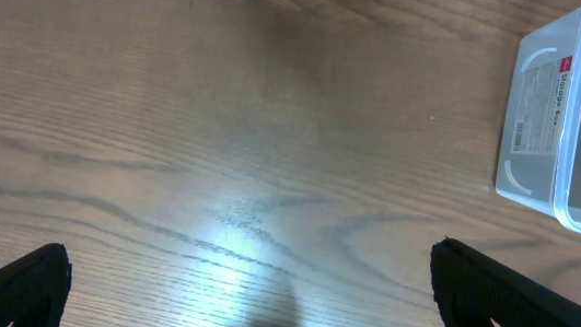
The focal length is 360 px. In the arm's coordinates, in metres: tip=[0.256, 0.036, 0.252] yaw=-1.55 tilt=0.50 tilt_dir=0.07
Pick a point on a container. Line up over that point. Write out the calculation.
Container: pixel (537, 121)
Spot straight below the gripper: (266, 176)
Error right in the image: about 0.221 m
Error up in the image: about 0.051 m
Image right, in the arm's axes = (cos(yaw), sin(yaw)) = (cos(-1.55), sin(-1.55)) = (0.021, -1.000)
Image up, in the arm's axes = (-sin(yaw), cos(yaw)) = (1.000, 0.021)
Move = error right * image right + error up * image up = 0.221 * (0.021, -1.000) + 0.051 * (1.000, 0.021) = (0.056, -0.220) m
New position = tip + move = (0.256, 0.036) + (0.056, -0.220) = (0.312, -0.184) m
Distance to move = sqrt(0.056^2 + (-0.220)^2) = 0.227 m
Already lined up (within 0.02 m)? 0.227 >= 0.02, so no
